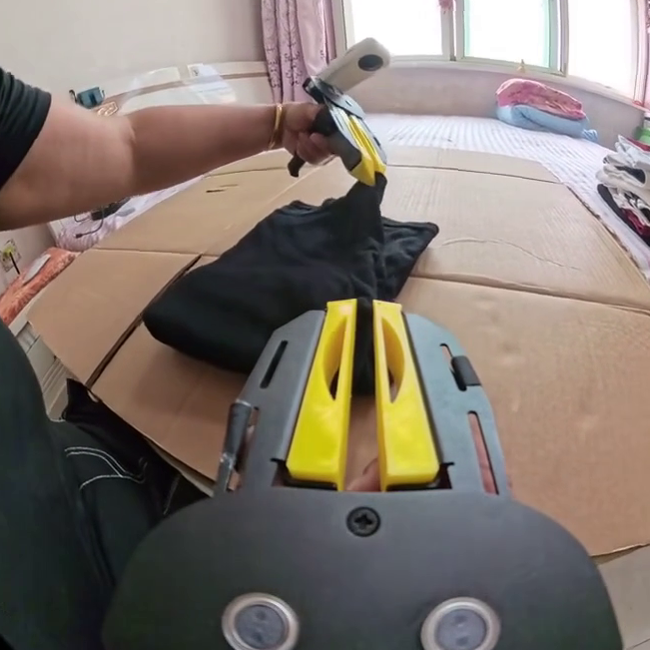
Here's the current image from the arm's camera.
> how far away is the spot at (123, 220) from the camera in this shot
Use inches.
About 38.6 in from the camera.
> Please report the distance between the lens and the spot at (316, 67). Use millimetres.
About 2235 mm from the camera.
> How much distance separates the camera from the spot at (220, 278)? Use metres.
Close to 0.360 m.
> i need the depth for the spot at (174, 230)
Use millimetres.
Its depth is about 726 mm.
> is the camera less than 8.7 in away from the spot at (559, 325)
no
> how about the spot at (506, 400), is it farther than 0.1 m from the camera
yes
